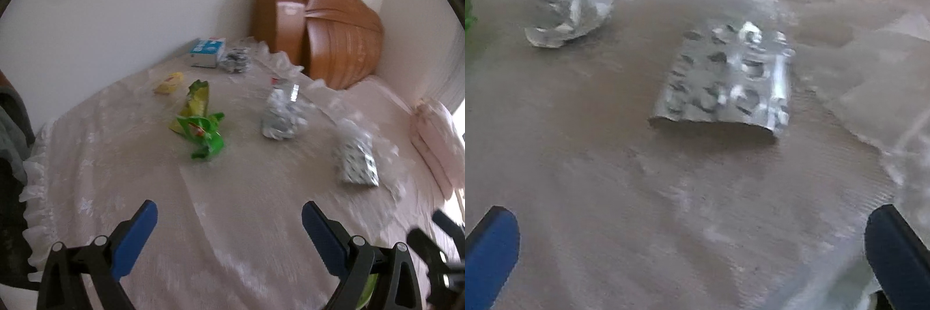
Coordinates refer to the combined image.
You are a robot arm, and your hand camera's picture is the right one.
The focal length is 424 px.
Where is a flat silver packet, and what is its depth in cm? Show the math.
Location: (726, 87)
Endpoints: (671, 66), (789, 82)
Span in the image = sqrt((789 - 671)^2 + (82 - 66)^2) = 119 px
True span ≈ 7.0 cm
Distance from the camera = focal length * true span / span in the image = 424 * 7.0 / 119 = 24.9 cm
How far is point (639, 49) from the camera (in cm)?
30.3
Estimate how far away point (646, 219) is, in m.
0.228
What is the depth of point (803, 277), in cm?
20.6
